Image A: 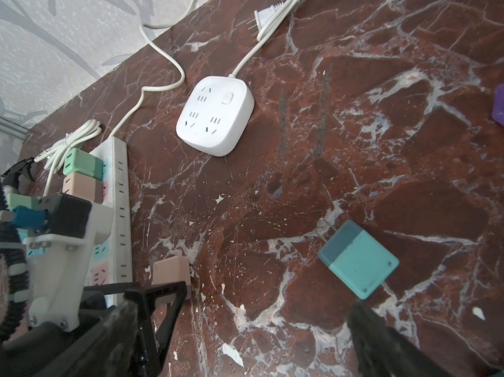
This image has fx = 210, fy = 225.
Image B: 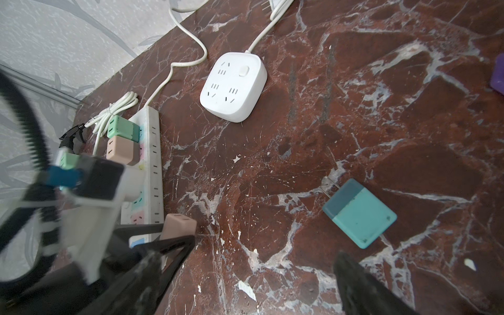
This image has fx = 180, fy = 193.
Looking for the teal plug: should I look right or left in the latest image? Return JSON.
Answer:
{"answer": "right"}
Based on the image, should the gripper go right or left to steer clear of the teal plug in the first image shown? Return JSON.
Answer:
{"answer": "left"}
